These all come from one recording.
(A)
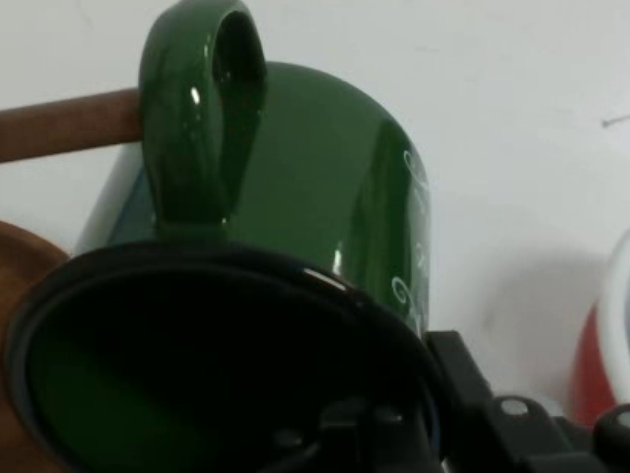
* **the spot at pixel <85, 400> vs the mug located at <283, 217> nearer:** the mug located at <283, 217>
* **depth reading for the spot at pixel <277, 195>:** 6.6 in
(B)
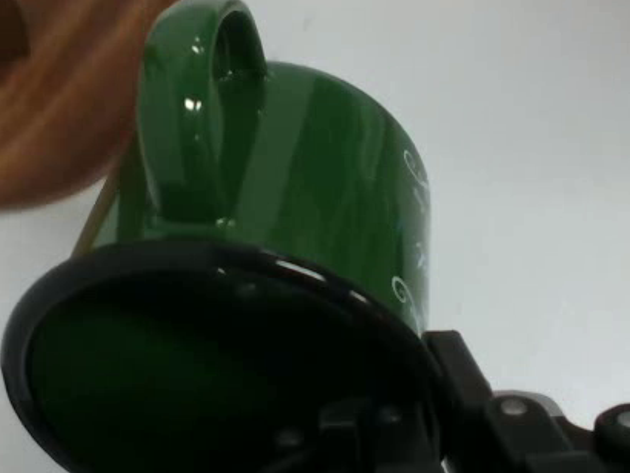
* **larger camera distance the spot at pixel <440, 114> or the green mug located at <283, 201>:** the spot at pixel <440, 114>
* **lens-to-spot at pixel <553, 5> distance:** 13.9 in
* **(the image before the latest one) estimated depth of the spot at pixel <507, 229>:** 16.3 in
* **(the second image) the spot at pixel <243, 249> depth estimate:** 5.9 in
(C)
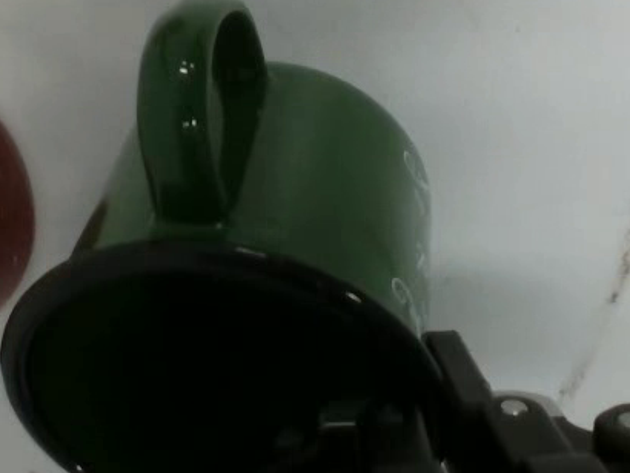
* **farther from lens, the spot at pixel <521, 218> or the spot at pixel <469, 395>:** the spot at pixel <521, 218>
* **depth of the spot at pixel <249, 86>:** 7.9 in
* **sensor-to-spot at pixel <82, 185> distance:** 10.7 in
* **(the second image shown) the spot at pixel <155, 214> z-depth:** 6.2 in
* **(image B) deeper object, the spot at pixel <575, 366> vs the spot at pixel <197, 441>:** the spot at pixel <575, 366>
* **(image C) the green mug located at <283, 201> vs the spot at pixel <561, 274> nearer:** the green mug located at <283, 201>
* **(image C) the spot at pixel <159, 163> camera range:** 6.0 in
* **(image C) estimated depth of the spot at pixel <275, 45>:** 10.0 in
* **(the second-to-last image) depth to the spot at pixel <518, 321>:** 12.7 in
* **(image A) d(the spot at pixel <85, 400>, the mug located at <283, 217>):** 2.7 in
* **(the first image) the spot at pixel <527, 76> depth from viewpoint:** 18.7 in
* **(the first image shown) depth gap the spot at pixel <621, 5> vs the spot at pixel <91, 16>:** 4.6 in
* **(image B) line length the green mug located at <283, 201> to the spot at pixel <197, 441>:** 3.0 in
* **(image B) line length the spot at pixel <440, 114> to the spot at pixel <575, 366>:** 4.0 in
